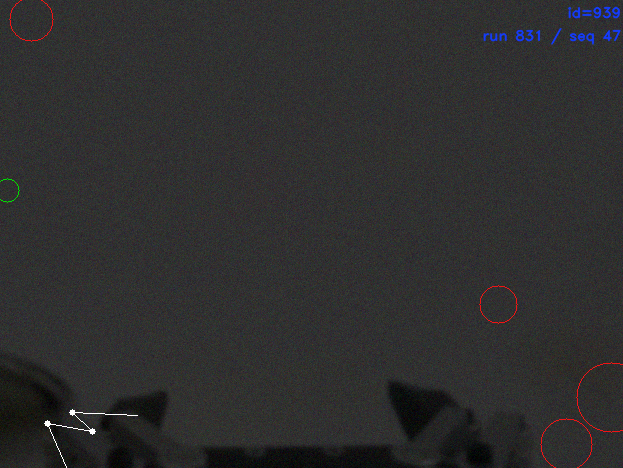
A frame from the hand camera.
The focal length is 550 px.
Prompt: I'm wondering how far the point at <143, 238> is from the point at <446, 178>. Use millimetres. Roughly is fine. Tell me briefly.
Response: roughly 365 millimetres

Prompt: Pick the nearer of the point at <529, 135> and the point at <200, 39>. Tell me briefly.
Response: the point at <529, 135>

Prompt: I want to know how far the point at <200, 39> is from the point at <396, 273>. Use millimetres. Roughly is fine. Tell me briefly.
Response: Around 394 millimetres.

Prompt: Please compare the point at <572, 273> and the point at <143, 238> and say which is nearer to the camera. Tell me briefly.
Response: The nearer one is the point at <572, 273>.

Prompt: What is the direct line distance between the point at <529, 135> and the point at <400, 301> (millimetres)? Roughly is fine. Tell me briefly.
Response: They're about 225 millimetres apart.

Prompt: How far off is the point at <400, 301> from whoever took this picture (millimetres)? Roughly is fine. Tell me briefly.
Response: Approximately 591 millimetres.

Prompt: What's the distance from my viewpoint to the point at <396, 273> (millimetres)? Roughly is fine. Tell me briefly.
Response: About 597 millimetres.

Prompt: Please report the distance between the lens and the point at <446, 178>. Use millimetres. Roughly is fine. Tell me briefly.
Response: Roughly 623 millimetres from the viewpoint.

